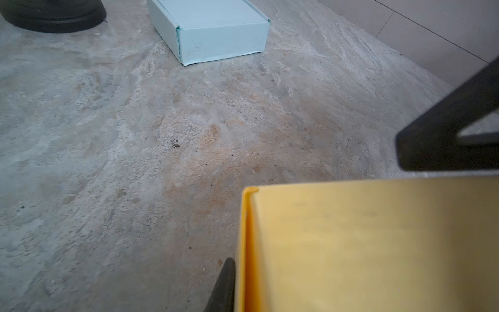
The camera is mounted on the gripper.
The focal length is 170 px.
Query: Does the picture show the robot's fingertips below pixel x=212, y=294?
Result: no
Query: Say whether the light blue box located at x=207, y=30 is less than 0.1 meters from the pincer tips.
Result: no
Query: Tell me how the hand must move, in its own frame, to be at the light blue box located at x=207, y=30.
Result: left 0.041 meters, then up 0.133 meters, then forward 0.217 meters
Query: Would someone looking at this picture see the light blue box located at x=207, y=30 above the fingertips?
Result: yes
